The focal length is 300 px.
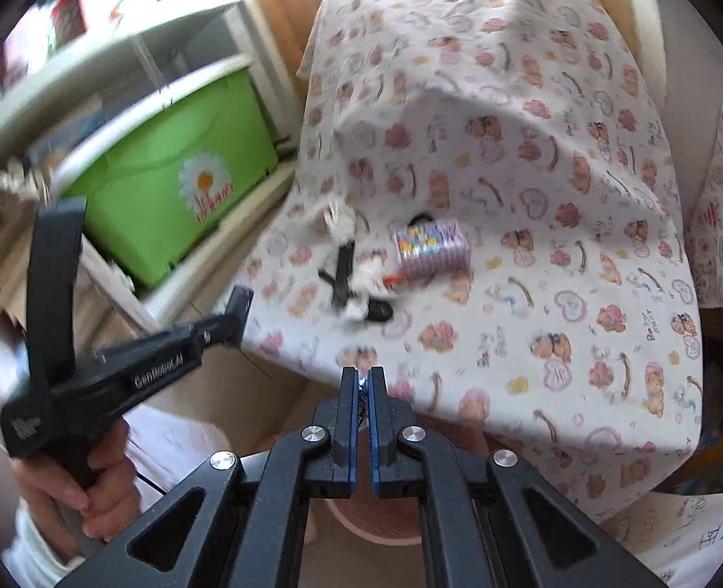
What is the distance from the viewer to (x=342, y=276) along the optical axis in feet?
1.044

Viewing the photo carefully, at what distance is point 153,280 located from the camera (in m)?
0.411

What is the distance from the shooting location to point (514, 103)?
0.220 meters

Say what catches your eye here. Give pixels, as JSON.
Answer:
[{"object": "small shiny scrap", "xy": [361, 398]}]

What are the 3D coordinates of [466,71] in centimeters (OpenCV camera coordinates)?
(11.1, -23.8, 23.3)

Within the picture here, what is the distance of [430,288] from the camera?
0.279 m

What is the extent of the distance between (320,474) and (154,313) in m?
0.446

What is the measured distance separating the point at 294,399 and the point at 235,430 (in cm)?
19.8

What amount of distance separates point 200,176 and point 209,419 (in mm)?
447

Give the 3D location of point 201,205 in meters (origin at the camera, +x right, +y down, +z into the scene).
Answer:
(-0.282, -0.157, 0.450)

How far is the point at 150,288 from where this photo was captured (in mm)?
434

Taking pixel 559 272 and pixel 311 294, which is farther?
pixel 311 294

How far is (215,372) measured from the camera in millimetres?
480

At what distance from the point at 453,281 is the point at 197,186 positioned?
439 mm

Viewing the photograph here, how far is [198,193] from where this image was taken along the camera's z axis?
0.435 meters

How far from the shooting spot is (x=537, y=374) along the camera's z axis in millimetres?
190

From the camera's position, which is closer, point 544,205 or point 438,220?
point 544,205

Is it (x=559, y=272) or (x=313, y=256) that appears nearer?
(x=559, y=272)
